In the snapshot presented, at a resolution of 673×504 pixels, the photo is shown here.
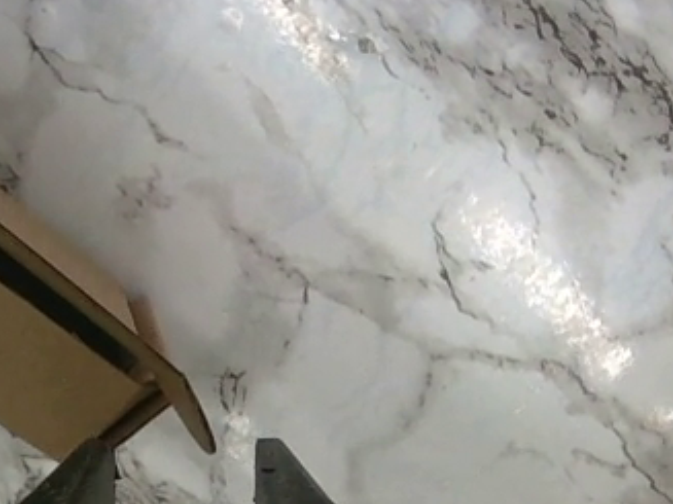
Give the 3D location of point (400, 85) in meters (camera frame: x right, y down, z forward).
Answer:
(0.016, -0.044, 0.227)

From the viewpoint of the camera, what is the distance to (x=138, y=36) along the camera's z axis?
8.86 inches

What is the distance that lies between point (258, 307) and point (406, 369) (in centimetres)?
4.5

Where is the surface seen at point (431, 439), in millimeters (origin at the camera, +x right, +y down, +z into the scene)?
(27, 54, 234)

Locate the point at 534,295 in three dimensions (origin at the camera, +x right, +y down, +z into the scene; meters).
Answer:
(0.053, 0.012, 0.231)

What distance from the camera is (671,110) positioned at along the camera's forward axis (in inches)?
8.99

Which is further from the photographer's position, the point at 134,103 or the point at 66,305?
the point at 134,103

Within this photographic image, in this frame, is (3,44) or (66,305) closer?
(66,305)

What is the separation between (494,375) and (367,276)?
0.148 ft

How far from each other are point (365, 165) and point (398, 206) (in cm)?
1.4

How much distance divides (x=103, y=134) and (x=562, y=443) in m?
0.156

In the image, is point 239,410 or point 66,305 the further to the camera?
point 239,410

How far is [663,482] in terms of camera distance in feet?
0.771

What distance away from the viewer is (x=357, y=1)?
0.225 meters

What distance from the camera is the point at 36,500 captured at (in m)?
0.104

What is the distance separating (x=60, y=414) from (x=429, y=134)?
127mm

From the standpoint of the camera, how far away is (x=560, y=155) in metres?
0.229

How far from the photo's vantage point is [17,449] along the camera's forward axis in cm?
23.3

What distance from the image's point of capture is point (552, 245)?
9.06 inches

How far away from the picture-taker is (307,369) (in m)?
0.232
